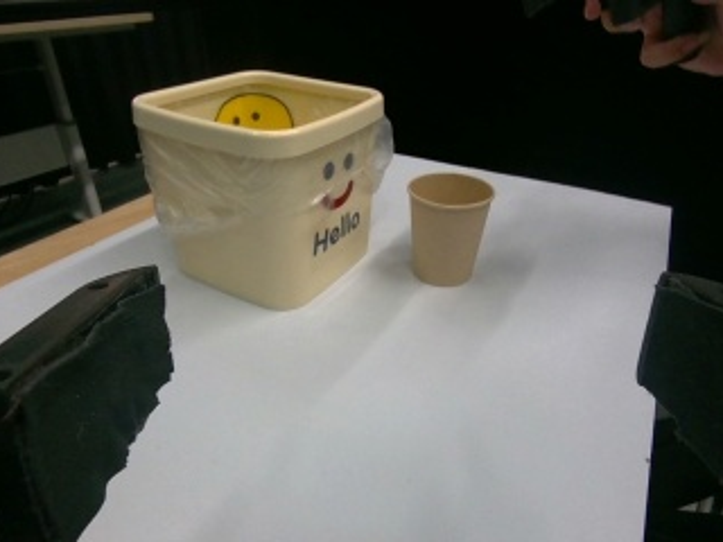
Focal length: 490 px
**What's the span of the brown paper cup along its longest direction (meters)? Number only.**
0.102

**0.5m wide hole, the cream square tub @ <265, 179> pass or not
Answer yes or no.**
yes

